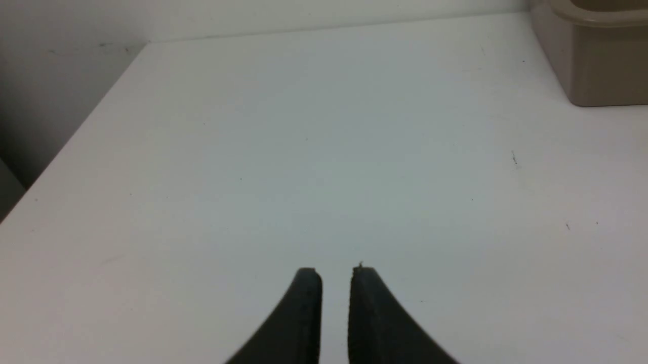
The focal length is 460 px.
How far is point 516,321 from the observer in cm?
24.7

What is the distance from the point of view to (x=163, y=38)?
0.58 metres

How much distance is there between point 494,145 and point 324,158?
0.443 feet

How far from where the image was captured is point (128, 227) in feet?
1.09

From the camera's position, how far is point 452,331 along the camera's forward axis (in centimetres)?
24.5

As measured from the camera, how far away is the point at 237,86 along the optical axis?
0.47 meters

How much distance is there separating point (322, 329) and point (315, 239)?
68 mm

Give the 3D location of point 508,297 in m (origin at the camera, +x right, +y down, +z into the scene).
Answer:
(0.102, 0.062, 0.258)

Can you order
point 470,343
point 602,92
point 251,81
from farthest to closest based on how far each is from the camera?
point 251,81 → point 602,92 → point 470,343

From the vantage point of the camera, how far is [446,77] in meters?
0.45

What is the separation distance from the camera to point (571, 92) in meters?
0.38

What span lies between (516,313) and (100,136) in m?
0.38

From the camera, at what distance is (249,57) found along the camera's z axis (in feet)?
1.72

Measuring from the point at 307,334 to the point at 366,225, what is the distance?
9.04 inches

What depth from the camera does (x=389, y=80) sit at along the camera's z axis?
457 millimetres

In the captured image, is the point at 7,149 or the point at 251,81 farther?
the point at 7,149

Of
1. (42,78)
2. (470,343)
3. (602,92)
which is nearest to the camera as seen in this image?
(470,343)

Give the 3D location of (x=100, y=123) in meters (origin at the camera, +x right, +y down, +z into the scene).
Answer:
(-0.218, -0.062, 0.444)

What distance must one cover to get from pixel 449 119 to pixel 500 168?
0.247 feet

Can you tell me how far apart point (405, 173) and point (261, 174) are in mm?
113

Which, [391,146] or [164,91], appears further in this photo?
[164,91]

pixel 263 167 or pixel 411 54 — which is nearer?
pixel 263 167

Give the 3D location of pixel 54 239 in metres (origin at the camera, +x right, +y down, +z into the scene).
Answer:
(-0.195, 0.037, 0.328)
